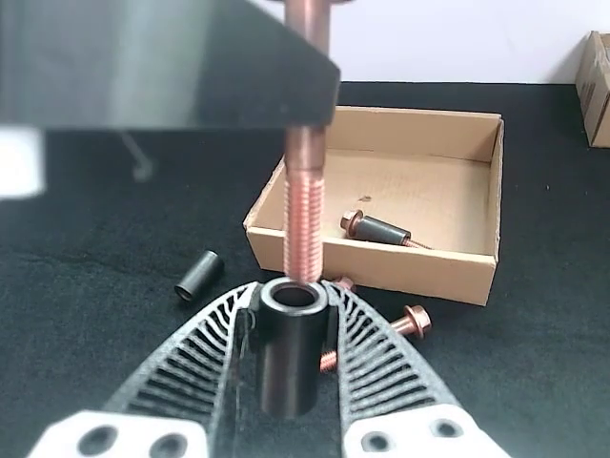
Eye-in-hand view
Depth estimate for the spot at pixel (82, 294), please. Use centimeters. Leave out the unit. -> 34.4
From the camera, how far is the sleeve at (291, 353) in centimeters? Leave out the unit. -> 11.7
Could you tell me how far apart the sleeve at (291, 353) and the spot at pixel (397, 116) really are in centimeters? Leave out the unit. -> 30.4
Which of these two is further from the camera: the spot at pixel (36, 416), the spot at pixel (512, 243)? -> spot at pixel (512, 243)
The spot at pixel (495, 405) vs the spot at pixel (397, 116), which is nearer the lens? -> spot at pixel (495, 405)
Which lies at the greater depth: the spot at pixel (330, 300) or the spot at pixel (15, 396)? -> spot at pixel (15, 396)
